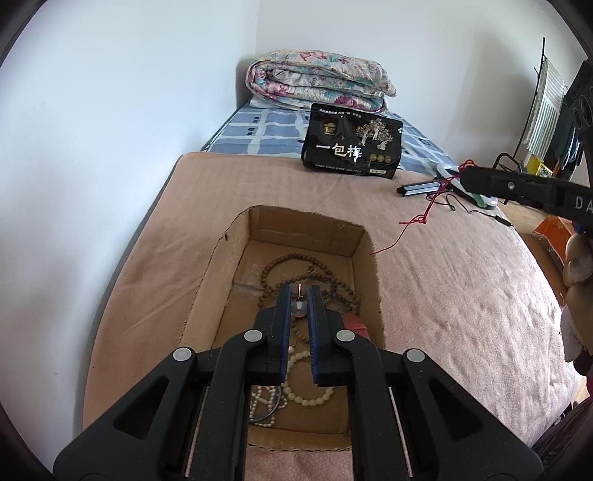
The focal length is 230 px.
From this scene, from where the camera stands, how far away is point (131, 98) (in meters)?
0.246

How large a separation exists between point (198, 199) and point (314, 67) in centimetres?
86.8

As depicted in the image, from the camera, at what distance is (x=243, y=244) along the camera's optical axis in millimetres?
307

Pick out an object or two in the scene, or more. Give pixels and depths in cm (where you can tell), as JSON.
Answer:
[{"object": "small clear bead pendant", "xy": [298, 308]}, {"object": "folded floral quilt", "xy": [319, 81], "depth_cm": 91.5}, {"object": "red cord", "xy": [419, 218]}, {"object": "black snack bag", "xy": [352, 143], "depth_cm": 48.4}, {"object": "open cardboard box", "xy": [241, 259], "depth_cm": 30.0}, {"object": "clothes rack", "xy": [552, 107]}]

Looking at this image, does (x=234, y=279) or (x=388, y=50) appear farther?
(x=388, y=50)

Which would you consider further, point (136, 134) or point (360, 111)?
point (360, 111)

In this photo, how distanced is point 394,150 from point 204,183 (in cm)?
44.4

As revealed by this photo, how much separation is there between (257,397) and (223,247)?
168mm

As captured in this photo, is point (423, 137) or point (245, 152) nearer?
point (245, 152)

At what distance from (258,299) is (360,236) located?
154mm

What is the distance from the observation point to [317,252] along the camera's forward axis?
0.328 m

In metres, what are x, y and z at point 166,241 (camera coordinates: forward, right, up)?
(0.312, -0.202, -0.013)

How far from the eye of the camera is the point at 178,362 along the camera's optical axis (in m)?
0.060

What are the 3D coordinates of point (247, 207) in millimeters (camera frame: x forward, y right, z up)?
(393, -88, 46)

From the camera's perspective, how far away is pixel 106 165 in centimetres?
23.2

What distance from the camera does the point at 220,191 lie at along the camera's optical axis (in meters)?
0.418

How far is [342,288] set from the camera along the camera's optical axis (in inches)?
11.19

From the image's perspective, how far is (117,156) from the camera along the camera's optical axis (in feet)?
0.833
